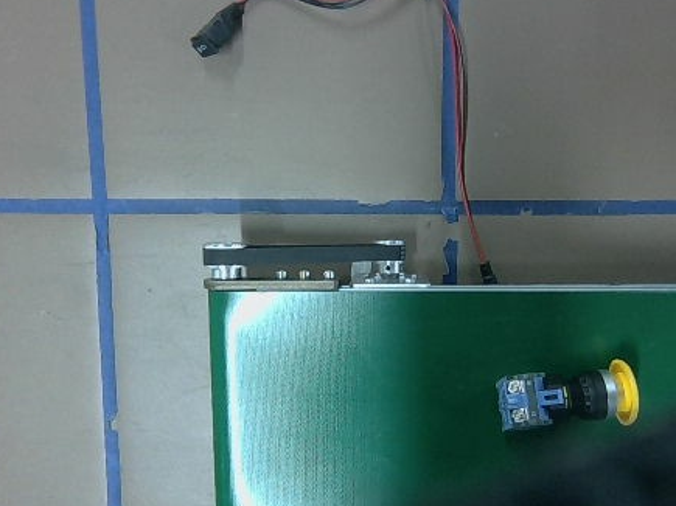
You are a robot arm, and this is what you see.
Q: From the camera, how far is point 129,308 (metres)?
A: 0.51 metres
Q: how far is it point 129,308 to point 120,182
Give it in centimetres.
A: 9 centimetres
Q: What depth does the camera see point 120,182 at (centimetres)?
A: 51 centimetres
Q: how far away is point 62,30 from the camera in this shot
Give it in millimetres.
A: 502 millimetres
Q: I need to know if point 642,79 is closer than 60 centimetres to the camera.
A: yes
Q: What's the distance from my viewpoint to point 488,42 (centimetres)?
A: 48 centimetres
